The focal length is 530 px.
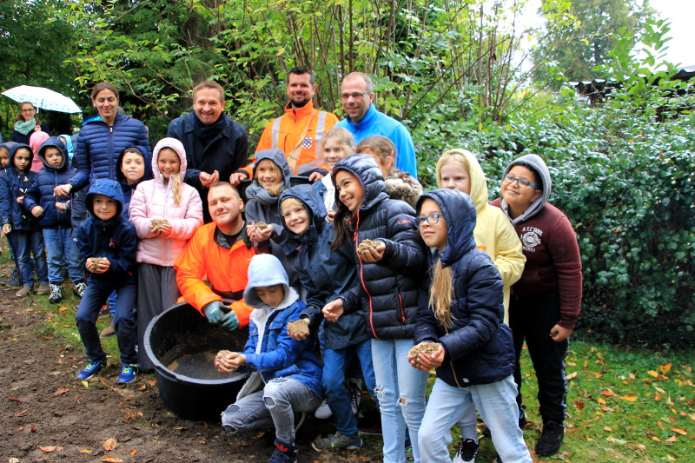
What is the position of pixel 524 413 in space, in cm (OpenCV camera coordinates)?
(125, 129, 374)

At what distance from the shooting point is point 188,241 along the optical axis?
4500 mm

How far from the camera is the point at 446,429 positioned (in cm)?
275

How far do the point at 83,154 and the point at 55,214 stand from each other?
1.71m

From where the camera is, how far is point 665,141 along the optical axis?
5.00 meters

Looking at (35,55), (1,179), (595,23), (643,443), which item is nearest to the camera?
(643,443)

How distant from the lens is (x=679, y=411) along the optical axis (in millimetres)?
4230

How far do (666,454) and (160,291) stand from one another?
4.01 m

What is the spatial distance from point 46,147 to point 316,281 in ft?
15.5

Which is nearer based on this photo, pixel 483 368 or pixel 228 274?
pixel 483 368

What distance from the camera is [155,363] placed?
3.56 m

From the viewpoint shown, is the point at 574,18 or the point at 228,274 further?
the point at 574,18

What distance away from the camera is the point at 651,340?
5.29 meters

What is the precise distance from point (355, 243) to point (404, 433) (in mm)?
1181

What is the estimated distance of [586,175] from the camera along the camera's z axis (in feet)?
17.5

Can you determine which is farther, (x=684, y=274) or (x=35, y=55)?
(x=35, y=55)

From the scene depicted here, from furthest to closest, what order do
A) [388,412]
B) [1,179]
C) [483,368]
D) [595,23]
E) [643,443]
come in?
1. [595,23]
2. [1,179]
3. [643,443]
4. [388,412]
5. [483,368]

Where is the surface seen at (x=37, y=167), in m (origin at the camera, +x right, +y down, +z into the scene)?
(-4.43, -0.92, 7.54)

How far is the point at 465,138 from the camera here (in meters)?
5.85

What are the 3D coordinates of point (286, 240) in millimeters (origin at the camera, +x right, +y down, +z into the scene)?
(-443, 63, 3811)

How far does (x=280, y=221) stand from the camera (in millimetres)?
4133

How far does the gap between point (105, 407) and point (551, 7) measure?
6.33 metres

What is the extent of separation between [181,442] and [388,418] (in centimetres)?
143
